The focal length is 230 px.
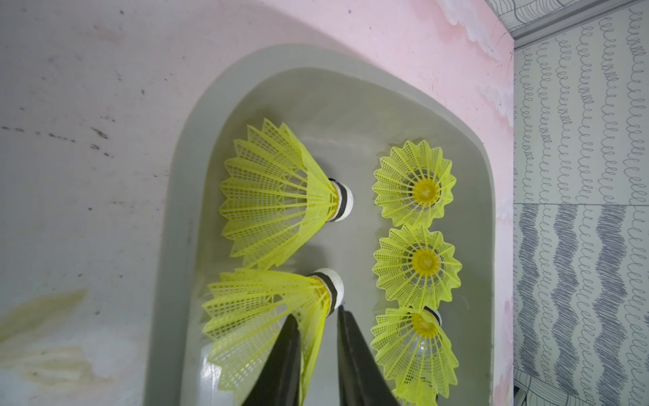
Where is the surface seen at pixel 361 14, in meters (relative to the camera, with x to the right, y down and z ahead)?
(0.036, -0.146, 0.194)

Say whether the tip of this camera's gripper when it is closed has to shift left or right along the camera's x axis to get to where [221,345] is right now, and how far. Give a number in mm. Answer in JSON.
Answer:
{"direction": "left", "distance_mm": 50}

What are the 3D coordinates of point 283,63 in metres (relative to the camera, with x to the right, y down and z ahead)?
(-0.013, -0.044, 0.080)

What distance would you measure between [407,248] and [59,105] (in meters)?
0.238

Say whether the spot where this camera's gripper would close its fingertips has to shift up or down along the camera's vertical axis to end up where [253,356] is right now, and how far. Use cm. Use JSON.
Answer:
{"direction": "down", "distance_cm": 2.4}

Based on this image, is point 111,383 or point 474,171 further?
point 474,171

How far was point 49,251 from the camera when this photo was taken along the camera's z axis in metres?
0.090

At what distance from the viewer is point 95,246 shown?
9.8 centimetres

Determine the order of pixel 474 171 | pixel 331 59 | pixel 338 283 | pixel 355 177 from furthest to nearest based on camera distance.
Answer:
pixel 474 171 → pixel 355 177 → pixel 338 283 → pixel 331 59

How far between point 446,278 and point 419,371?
0.079 m

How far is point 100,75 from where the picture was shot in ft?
0.322

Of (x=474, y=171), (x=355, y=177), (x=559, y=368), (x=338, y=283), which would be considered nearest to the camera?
(x=338, y=283)

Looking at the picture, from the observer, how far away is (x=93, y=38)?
97mm

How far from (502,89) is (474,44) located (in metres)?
0.130

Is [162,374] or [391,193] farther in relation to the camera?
[391,193]

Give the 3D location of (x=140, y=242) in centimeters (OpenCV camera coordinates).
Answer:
(-8.4, 2.0, 10.6)

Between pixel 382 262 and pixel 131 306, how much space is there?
172 millimetres

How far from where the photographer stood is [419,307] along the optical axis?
17.4cm

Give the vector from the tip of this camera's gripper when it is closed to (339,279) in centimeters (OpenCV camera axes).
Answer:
(1.3, 0.1, 5.8)

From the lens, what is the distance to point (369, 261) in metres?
0.194

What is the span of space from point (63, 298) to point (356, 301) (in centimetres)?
16.8

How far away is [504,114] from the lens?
41.8 centimetres

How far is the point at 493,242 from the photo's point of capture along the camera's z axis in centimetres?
20.8

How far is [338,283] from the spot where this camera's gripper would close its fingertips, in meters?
0.053

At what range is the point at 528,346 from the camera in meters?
0.501

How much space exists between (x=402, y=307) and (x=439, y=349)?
0.050 meters

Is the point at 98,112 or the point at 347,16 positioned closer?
the point at 98,112
